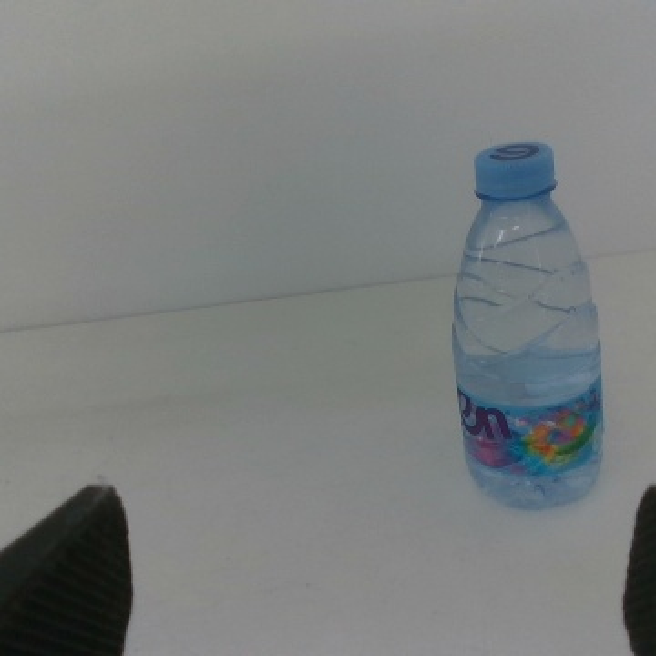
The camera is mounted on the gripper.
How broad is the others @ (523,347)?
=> ~61 mm.
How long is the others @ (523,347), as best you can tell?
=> ~160 mm.
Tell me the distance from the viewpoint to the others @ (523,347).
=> ~335 mm.
